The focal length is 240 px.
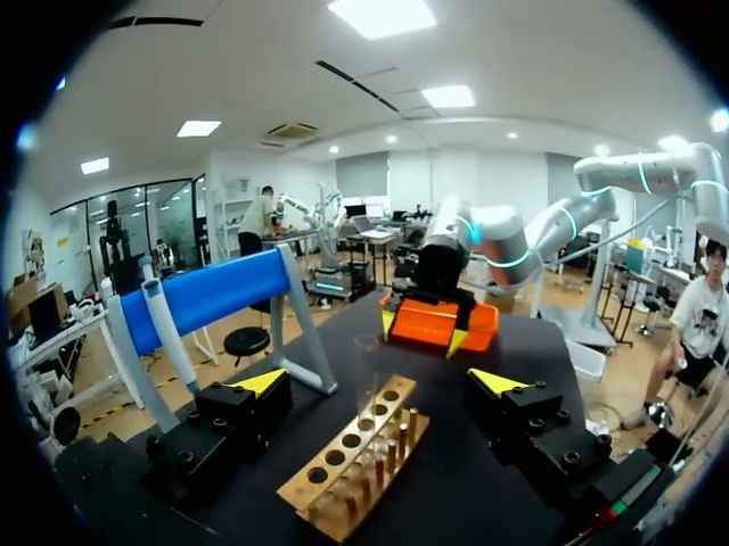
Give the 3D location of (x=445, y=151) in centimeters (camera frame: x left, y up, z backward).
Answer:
(-149.4, 288.6, -452.7)

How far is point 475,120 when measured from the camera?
2851 mm

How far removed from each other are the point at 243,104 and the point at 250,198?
245.0 centimetres

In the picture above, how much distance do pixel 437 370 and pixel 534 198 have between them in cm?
516.9

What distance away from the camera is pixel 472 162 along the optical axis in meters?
4.359

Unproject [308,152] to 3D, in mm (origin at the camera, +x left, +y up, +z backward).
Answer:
(1596, 3069, -4866)

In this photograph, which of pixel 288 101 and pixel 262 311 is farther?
pixel 288 101

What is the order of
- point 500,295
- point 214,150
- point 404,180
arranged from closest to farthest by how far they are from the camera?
point 500,295
point 214,150
point 404,180

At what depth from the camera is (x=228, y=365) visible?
1602mm

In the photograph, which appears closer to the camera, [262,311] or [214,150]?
[262,311]

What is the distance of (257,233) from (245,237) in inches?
6.94

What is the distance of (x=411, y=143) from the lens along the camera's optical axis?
14.957ft

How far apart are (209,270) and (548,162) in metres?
5.729

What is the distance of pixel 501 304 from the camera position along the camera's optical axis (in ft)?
7.181

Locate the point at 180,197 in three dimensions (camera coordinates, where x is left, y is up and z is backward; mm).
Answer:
(4517, 2019, -3926)

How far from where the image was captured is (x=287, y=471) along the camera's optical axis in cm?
24.8

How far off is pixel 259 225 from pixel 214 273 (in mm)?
2963

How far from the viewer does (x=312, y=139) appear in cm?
409.0

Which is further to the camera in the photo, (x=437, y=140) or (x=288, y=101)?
(x=437, y=140)

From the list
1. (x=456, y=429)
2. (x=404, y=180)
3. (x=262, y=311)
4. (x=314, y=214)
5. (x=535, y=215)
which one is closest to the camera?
(x=456, y=429)

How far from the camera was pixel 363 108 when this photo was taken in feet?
9.407

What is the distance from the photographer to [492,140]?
3.741m

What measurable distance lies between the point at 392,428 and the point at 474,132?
467.8 centimetres
